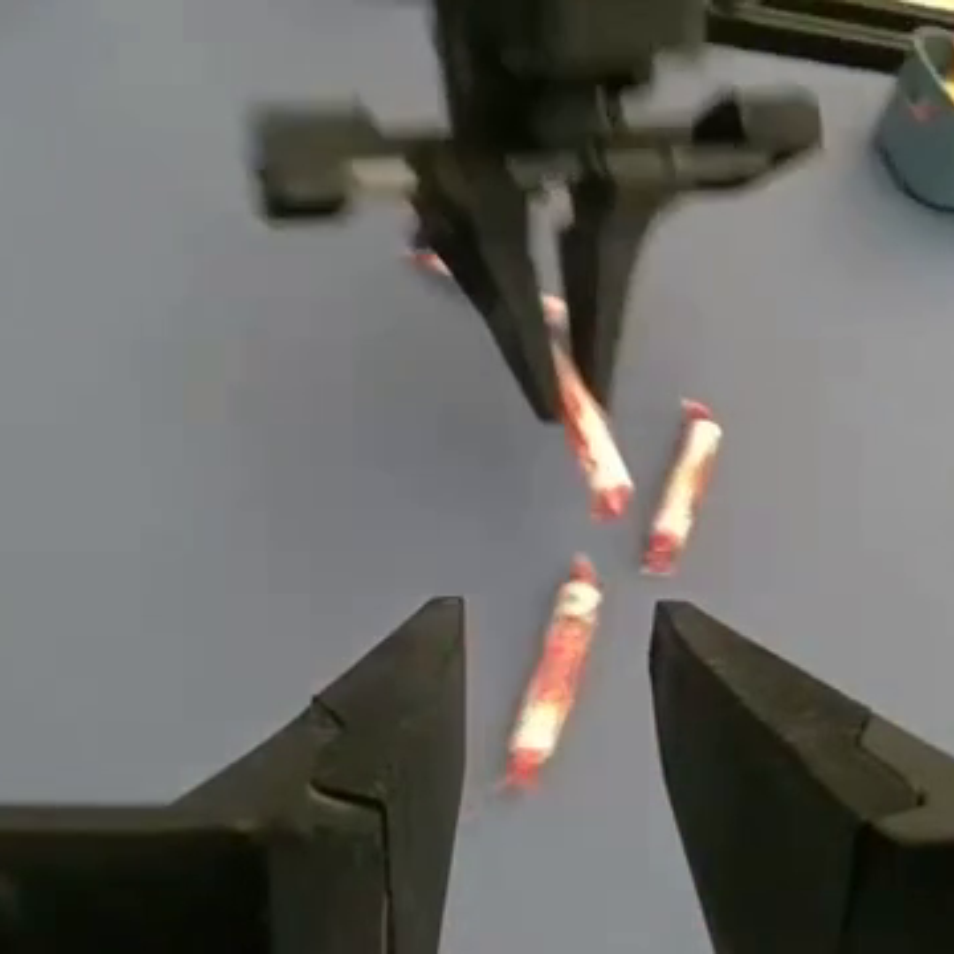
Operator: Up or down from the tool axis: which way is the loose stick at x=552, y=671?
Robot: Shift down.
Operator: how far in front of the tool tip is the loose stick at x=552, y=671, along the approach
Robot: About 147mm, forward only.
